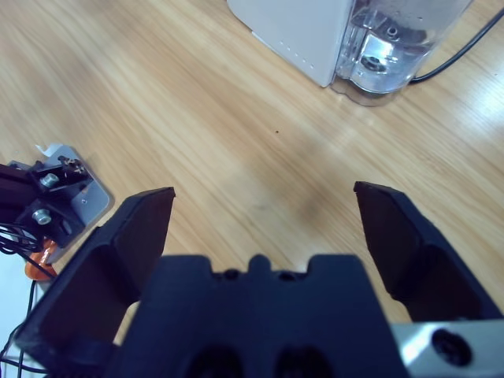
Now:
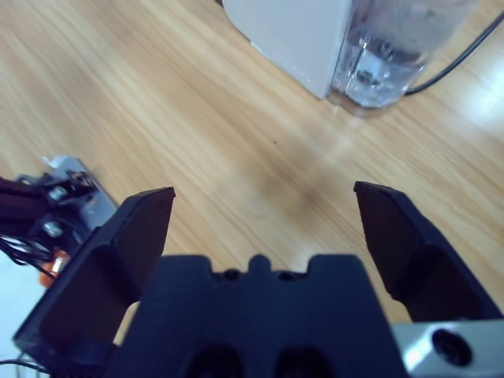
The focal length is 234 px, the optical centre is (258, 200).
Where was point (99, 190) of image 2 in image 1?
[93, 178]
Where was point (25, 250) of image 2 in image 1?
[12, 238]
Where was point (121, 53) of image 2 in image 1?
[122, 44]
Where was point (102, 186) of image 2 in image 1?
[96, 175]
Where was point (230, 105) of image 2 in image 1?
[231, 95]
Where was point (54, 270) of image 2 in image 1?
[43, 261]
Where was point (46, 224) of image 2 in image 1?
[35, 212]
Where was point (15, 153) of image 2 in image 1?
[10, 143]
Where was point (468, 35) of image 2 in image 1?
[472, 28]
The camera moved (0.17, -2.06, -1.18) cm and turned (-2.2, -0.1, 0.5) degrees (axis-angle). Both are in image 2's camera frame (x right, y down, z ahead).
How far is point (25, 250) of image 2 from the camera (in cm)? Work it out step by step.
Match in image 1: (12, 238)
Lens distortion: too large to triangulate
Estimated depth ≈ 25.6 cm
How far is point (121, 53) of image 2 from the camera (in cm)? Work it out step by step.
Match in image 1: (122, 44)
Lens distortion: small
Corrected for the turn = (122, 44) rotated by (2.2, 0.1, -0.5) degrees = (117, 32)
Shift in y = 32 − 53 = -21 px
Pixels from centre = 32 − 200 = -168 px
Depth = (focal length × move down − pixels from centre × move ahead) / shift = (234 × (-2.06) − (-168) × (-1.18)) / (-21) = (-482.04 − 198.24) / (-21) = -680.28 / (-21) = 32.4 cm
